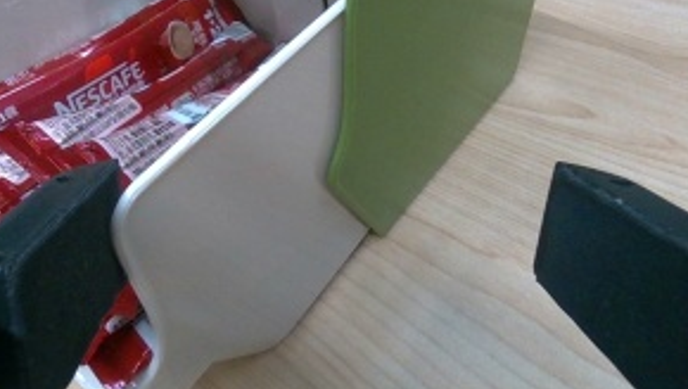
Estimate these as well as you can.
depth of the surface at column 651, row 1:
30.7 cm
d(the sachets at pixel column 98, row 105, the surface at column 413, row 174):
12.2 cm
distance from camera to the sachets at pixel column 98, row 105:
17.9 cm
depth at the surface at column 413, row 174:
20.4 cm
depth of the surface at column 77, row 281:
7.1 cm
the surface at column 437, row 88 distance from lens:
18.2 cm
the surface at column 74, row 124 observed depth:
17.2 cm
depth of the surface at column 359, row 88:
13.4 cm
